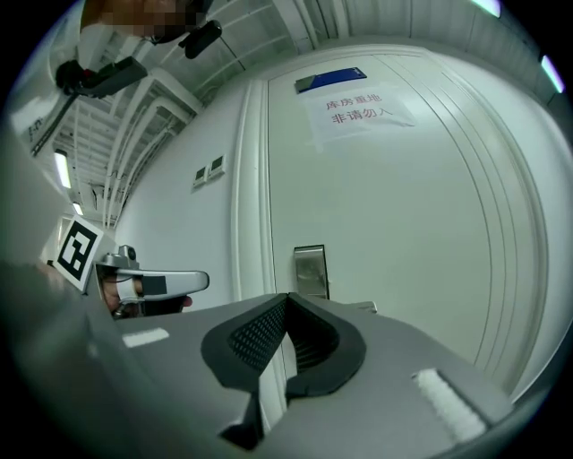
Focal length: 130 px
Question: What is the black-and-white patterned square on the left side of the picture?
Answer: It is a printed square marker with a blocky black-and-white pattern, like a fiducial tag.

Question: What's the camera depth reading for pixel x=286, y=115? Give it in cm. Digits only.
Answer: 39.2

Question: What's the as-the-crow-flies distance from pixel x=210, y=242 to the point at x=311, y=270? Give it in cm. Digits only.
Answer: 34.4

Question: Pixel x=329, y=281 — depth? Give it in cm. Digits only.
Answer: 27.1

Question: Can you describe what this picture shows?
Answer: A wide-angle view from a gripper with black ridged fingers facing a large pale door with a metal handle and a paper sign in red Chinese characters, in a white room with exposed ceiling beams.

Question: Going by depth from the camera, is pixel x=210, y=242 the nearer one relative to the point at x=311, y=270?
Answer: No.

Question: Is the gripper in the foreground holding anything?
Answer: Nothing that can be seen.

